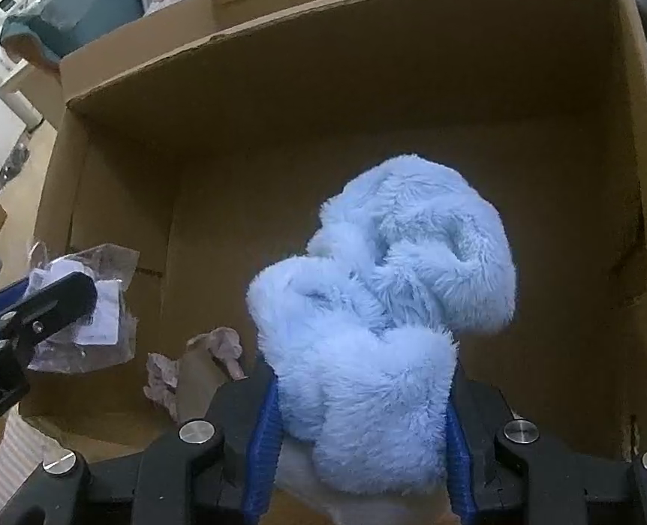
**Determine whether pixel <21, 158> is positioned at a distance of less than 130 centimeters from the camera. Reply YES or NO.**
NO

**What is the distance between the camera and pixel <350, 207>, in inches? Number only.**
5.2

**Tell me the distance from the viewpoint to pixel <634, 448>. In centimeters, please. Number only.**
12.2

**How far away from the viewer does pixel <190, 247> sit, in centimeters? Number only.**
29.4

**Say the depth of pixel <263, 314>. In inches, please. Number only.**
4.6

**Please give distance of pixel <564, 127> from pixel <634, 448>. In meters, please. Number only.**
0.150

